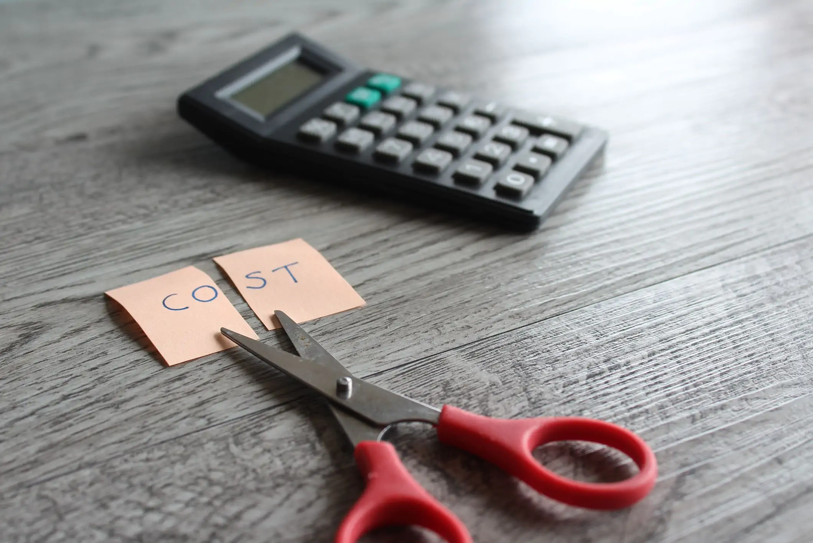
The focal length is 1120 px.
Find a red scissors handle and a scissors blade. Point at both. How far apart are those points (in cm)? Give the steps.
Red scissors handle: at (541, 431), depth ≈ 26.5 cm
Scissors blade: at (331, 390), depth ≈ 27.8 cm
Gap across the image ≈ 5.1 cm
Depth gap = 27.8 − 26.5 = 1.3 cm
Distance = √(gap across the image² + depth gap²) = √(5.1² + 1.3²) = 5.3 cm
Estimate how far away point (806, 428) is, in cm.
27.3
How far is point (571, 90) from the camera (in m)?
0.441
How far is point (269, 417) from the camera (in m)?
0.279
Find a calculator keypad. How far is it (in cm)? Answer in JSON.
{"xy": [444, 137], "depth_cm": 36.3}
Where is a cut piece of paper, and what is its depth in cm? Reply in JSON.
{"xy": [183, 313], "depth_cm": 30.9}
